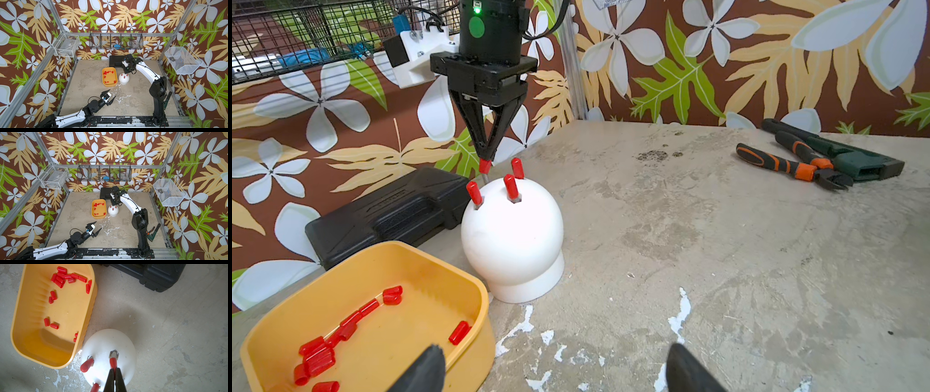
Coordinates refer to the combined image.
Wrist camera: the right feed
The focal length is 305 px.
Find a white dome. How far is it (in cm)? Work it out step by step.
Pixel: (511, 243)
Edges: (486, 184), (546, 292)
Span in pixels = √((546 − 486)² + (292 − 184)²) = 124 px
Physical span ≈ 13.0 cm
Depth = focal length × physical span ÷ span in pixels = 305 × 13.0 ÷ 124 = 32.0 cm
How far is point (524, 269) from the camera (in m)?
0.312
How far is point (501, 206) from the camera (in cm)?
31.1
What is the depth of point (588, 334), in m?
0.294
